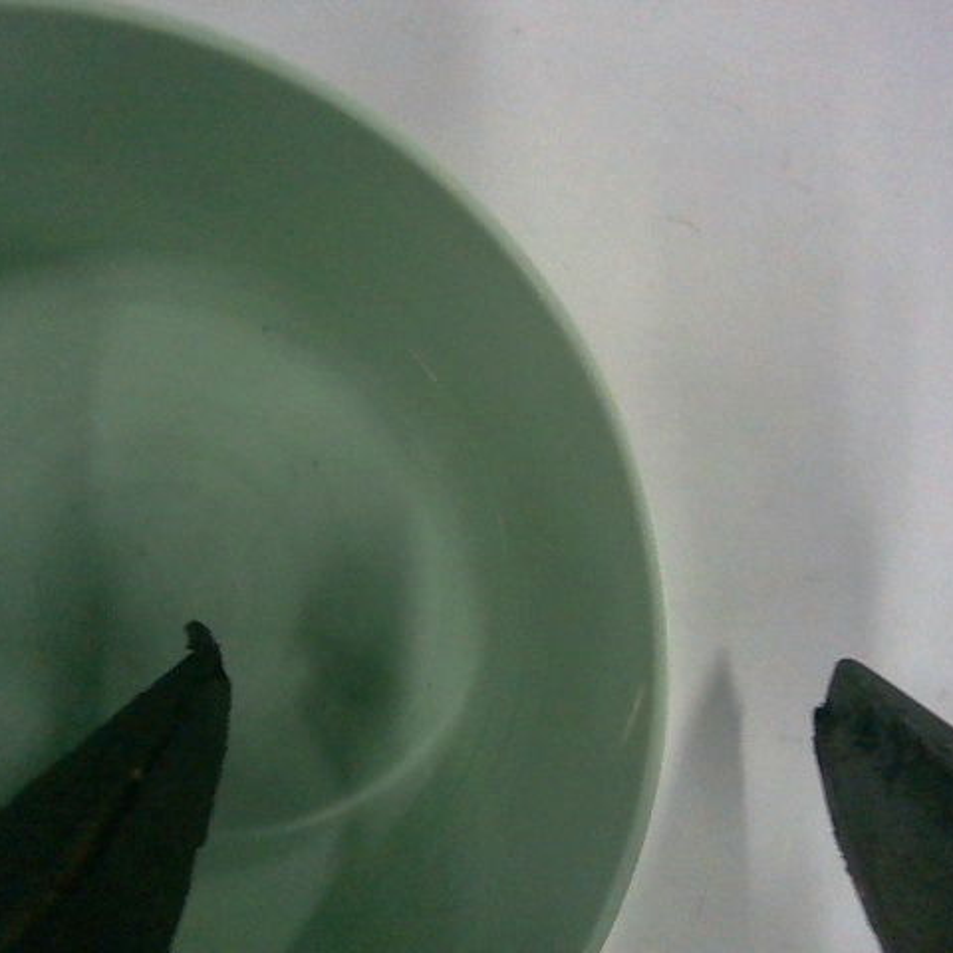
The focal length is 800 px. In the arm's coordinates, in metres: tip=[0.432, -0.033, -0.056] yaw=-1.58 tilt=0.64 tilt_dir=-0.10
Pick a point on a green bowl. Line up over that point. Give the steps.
Green bowl: pixel (201, 499)
Spot straight below the gripper: (519, 665)
Error right in the image ≈ -0.045 m
Error up in the image ≈ 0.022 m
Image right, in the arm's axes = (cos(yaw), sin(yaw)) = (cos(-1.58), sin(-1.58)) = (-0.009, -1.000)
Image up, in the arm's axes = (-sin(yaw), cos(yaw)) = (1.000, -0.009)
Move = error right · image right + error up · image up = -0.045 · (-0.009, -1.000) + 0.022 · (1.000, -0.009) = (0.022, 0.045) m
Goal = tip + move = (0.432, -0.033) + (0.022, 0.045) = (0.454, 0.012) m
Distance to move = √(0.022² + 0.045²) = 0.050 m
Lined up before moving (within 0.02 m)? 0.050 ≥ 0.02, so no
